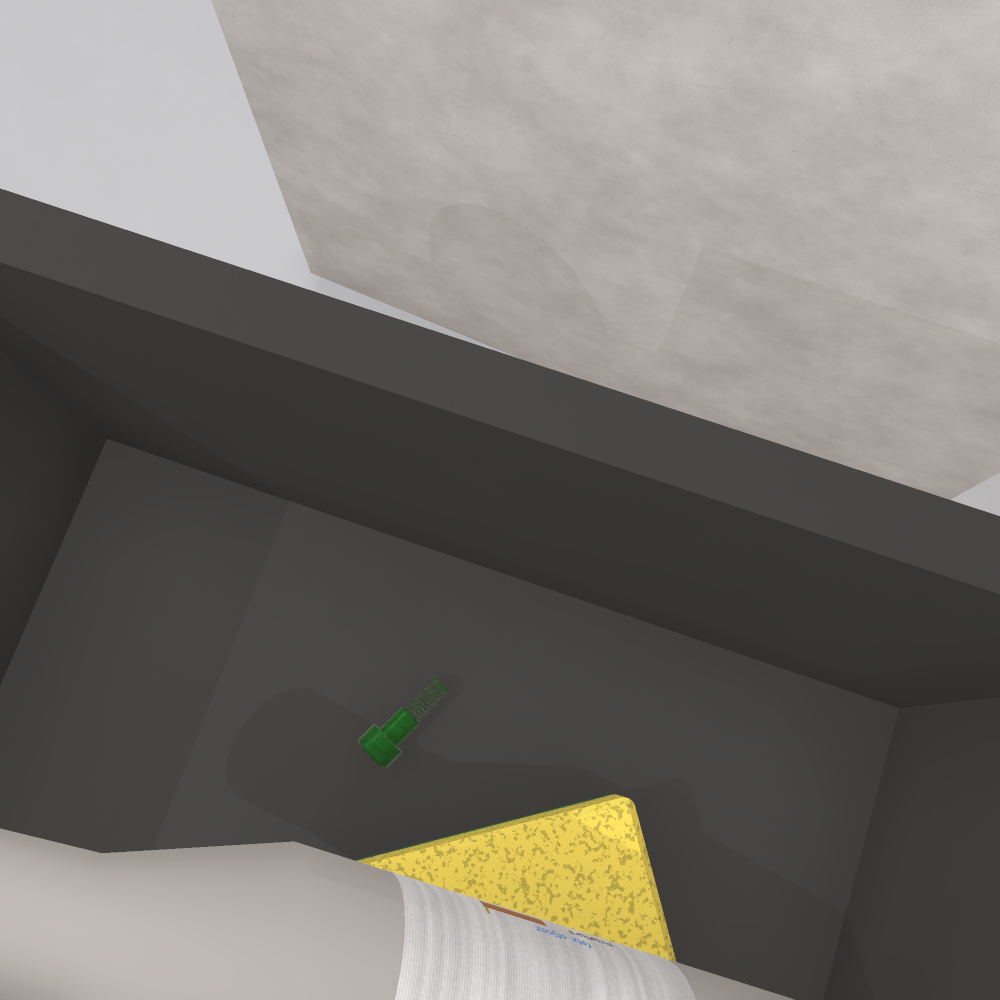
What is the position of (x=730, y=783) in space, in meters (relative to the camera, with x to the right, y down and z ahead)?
(0.072, 0.089, 0.359)

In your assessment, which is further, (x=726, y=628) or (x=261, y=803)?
(x=261, y=803)

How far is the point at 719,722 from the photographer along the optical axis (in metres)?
0.363

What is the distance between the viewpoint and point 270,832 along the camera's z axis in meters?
0.355

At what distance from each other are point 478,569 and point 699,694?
0.266ft

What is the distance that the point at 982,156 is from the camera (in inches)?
23.35

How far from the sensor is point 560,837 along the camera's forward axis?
0.323m

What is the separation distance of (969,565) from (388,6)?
59.0 cm

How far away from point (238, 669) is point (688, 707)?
5.66 inches

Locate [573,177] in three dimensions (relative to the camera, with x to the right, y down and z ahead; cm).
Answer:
(5.0, -22.1, 78.6)

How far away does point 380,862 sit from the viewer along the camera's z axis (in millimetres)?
322

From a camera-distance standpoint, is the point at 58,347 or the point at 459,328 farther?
the point at 459,328

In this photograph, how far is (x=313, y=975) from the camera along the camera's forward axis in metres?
0.227

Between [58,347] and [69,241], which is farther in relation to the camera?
[58,347]

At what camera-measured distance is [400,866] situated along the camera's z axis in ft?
1.052

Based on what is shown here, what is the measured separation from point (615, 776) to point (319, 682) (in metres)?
0.098

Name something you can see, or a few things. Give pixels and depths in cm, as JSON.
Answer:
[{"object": "bolt", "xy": [400, 725], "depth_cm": 35.2}]

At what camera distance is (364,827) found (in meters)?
0.355
